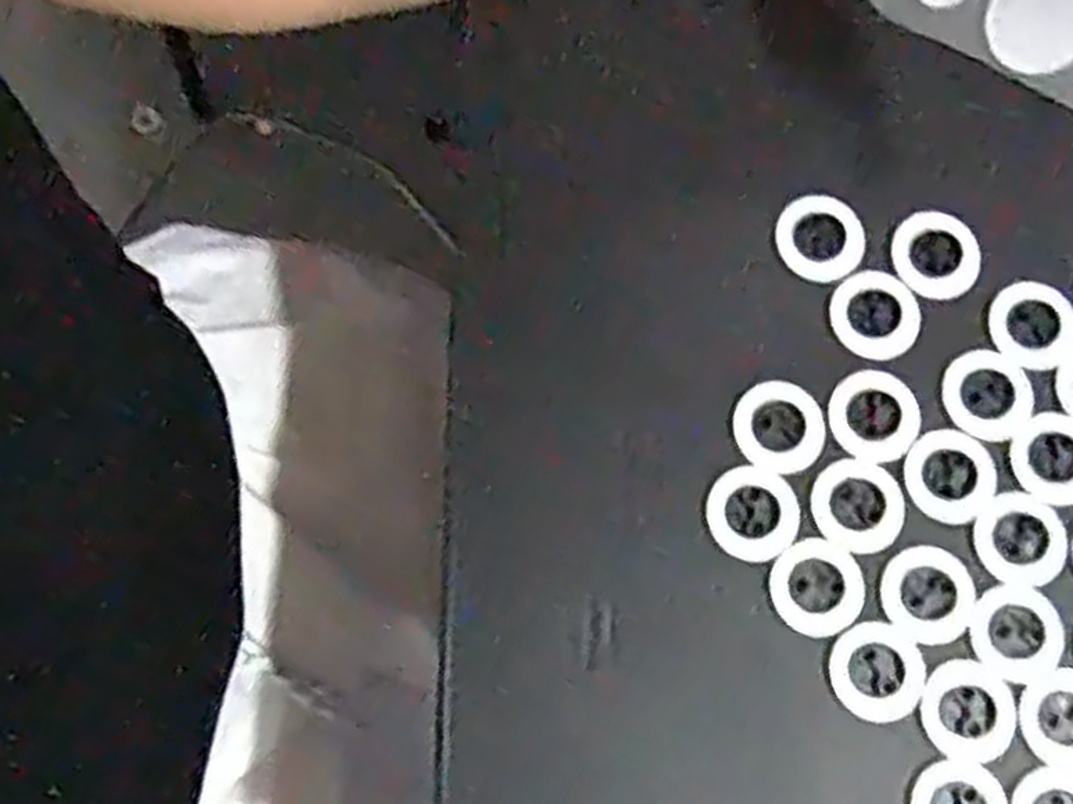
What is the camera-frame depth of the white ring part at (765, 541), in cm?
35.1
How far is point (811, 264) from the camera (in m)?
0.370
